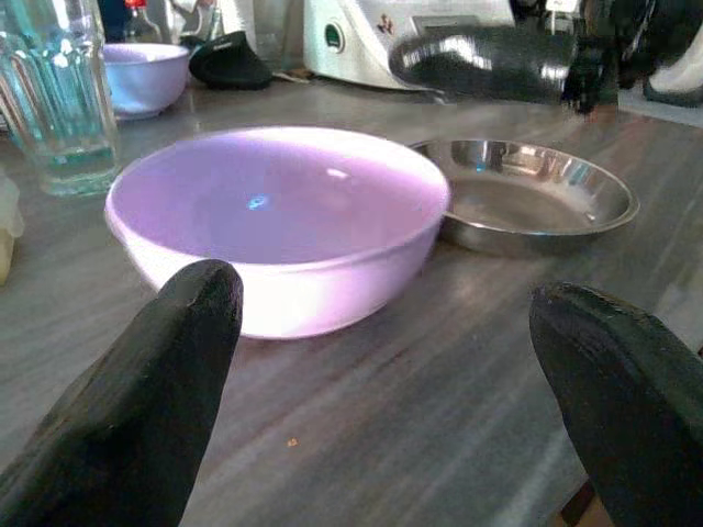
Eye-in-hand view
Query: Find a steel plate and give the pixel.
Result: (533,198)
